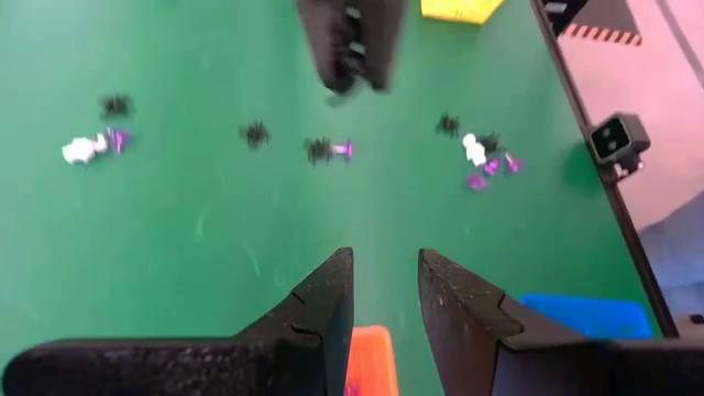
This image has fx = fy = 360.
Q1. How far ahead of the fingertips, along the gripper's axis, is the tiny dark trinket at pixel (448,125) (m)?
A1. About 0.324 meters

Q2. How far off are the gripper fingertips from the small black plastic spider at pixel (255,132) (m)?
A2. About 0.303 meters

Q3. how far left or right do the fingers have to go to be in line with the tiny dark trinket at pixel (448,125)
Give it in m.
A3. Right by 0.097 meters

